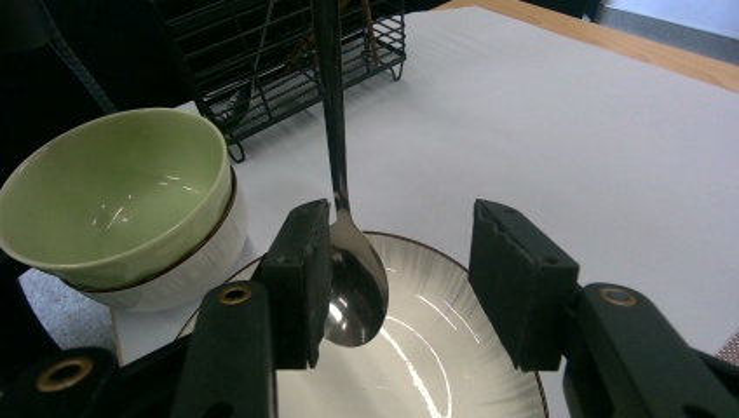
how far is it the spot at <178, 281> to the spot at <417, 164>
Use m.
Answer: 0.197 metres
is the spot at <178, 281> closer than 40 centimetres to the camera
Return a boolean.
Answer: true
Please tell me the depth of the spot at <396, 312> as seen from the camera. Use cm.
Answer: 21.6 centimetres
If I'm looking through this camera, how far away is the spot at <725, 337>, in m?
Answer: 0.197 metres
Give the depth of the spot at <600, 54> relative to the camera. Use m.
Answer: 0.384 metres
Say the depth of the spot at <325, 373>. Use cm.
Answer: 20.3 centimetres
